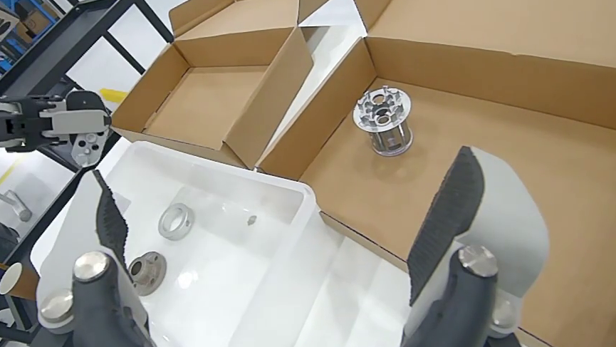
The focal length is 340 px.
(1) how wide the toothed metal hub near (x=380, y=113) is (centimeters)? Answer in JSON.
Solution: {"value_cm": 4.9}
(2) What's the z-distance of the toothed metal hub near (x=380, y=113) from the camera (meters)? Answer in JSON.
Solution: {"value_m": 0.332}
